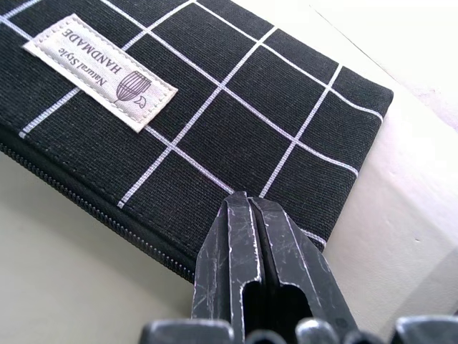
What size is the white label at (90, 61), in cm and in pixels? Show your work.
Actual span ≈ 5.8 cm
Endpoints: (46, 28), (159, 112)
Span in pixels = √((159 − 46)² + (112 − 28)²) = 141 px
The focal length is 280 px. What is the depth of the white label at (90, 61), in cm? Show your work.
Depth = focal length × actual span / span in pixels = 280 × 5.8 / 141 = 11.5 cm
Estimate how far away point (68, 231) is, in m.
0.10
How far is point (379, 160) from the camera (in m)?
0.14
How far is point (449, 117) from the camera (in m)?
0.17
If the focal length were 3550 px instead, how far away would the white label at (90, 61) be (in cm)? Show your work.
Depth = focal length × actual span / span in pixels = 3550 × 5.8 / 141 = 146.0 cm
